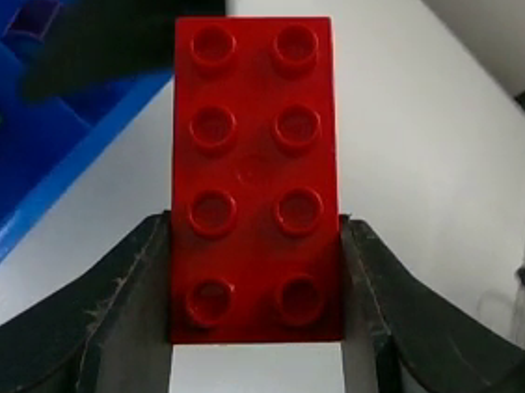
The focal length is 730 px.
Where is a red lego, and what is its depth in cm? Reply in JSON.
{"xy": [255, 215], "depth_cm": 13.7}
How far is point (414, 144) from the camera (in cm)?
64.6
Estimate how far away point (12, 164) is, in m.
0.386
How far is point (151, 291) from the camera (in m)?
0.117
